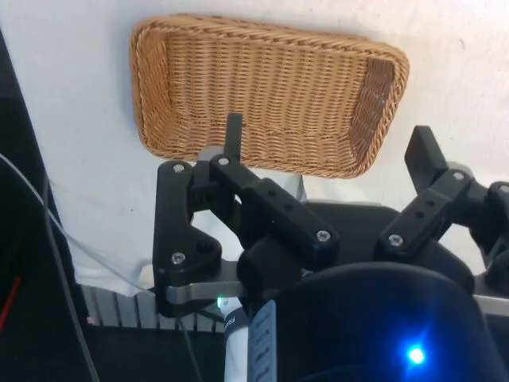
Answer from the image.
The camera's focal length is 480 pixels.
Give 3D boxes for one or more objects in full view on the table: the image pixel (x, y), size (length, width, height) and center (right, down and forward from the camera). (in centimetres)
1. brown wicker basket: [323, 104], [29.3, 18.7, 6.9], [1.4, -11.4, 57.6] cm

